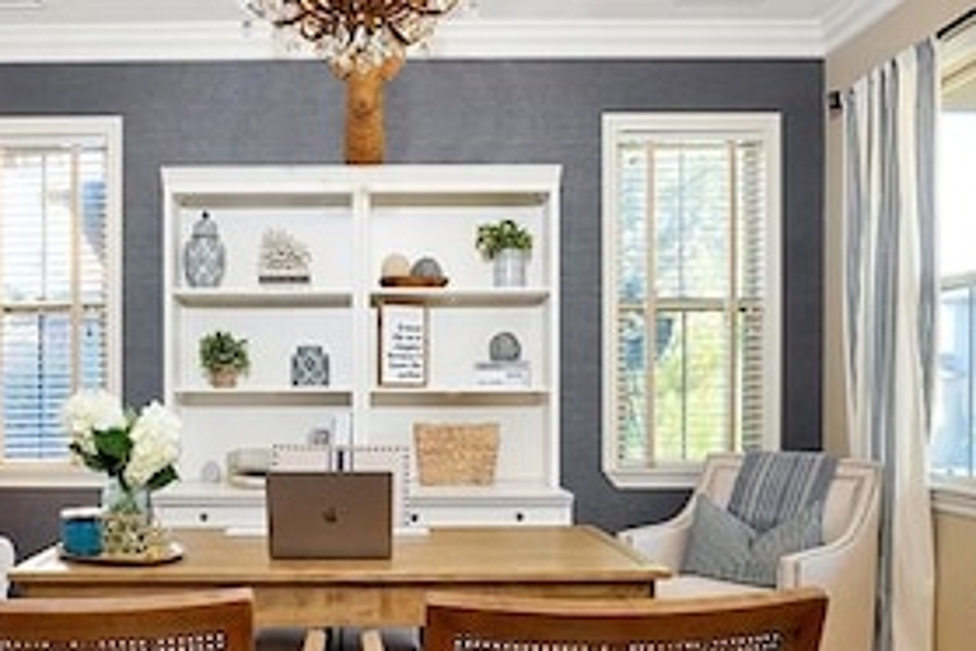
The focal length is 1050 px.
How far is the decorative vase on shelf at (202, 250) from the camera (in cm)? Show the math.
Edges: (205, 210), (204, 290)
Real size ~ 34.8 cm
Apparent size = sqrt((205 - 204)**2 + (290 - 210)**2) = 80 px
Distance = focal length * real size / apparent size = 1050 * 34.8 / 80 = 456.8 cm
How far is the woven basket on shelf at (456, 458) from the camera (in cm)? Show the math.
Edges: (413, 454), (499, 454)
Real size ~ 37.5 cm
Apparent size = 499 - 413 = 86 px
Distance = focal length * real size / apparent size = 1050 * 37.5 / 86 = 457.8 cm
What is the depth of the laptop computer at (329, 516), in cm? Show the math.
Edges: (265, 515), (395, 515)
Real size ~ 32.1 cm
Apparent size = 395 - 265 = 130 px
Distance = focal length * real size / apparent size = 1050 * 32.1 / 130 = 259.3 cm
